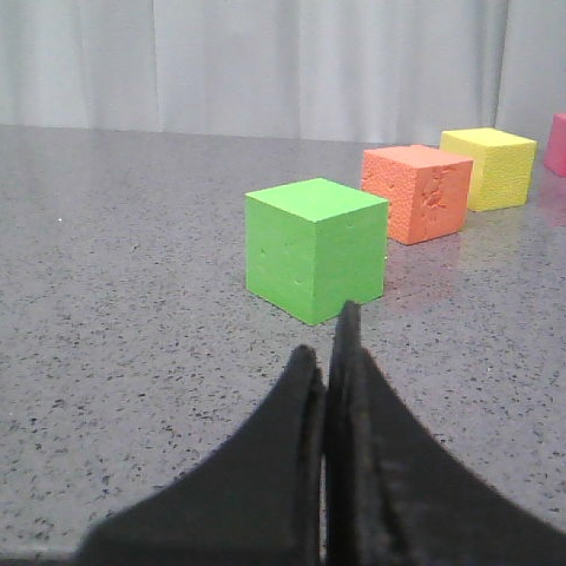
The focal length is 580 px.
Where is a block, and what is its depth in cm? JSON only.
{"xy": [316, 230], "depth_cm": 29.9}
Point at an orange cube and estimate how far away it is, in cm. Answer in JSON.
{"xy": [423, 182], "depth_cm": 42.3}
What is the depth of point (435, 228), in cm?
44.8
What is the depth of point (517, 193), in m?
0.535
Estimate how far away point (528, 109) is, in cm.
75.5
